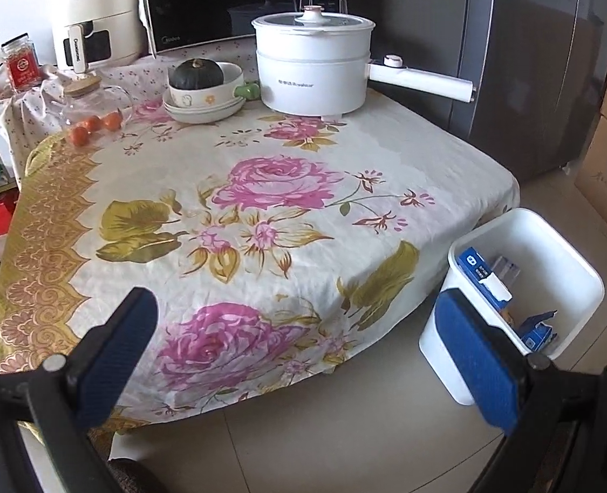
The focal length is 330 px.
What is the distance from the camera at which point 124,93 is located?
0.628m

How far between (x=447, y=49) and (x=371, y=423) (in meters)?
0.765

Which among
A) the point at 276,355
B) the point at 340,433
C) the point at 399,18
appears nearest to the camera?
the point at 276,355

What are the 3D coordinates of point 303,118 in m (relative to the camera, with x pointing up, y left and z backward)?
(0.236, -0.001, -0.584)

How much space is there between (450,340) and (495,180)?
441mm

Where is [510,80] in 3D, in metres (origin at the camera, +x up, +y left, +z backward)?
(0.349, -0.470, -0.564)

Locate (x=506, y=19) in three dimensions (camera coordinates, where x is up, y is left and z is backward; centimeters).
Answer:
(42.8, -41.5, -44.9)

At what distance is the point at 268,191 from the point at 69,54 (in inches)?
25.14

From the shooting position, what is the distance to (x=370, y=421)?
0.507 metres

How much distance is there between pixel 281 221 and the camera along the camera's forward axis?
15.51 inches

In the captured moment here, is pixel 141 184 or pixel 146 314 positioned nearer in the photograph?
pixel 146 314

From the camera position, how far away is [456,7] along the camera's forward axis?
19.89 inches

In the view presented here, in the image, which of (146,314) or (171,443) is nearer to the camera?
(146,314)

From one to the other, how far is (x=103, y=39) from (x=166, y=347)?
2.324ft

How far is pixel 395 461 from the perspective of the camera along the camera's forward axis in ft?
1.498

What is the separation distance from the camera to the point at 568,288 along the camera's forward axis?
41.8cm

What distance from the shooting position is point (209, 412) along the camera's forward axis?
0.516m

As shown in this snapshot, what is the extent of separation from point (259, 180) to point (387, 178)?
0.181 meters

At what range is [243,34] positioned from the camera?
2.045 ft

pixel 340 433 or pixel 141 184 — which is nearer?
pixel 141 184

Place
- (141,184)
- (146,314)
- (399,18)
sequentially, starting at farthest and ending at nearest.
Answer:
(399,18), (141,184), (146,314)

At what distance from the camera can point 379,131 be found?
1.810 ft

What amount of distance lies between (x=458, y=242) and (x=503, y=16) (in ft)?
1.533
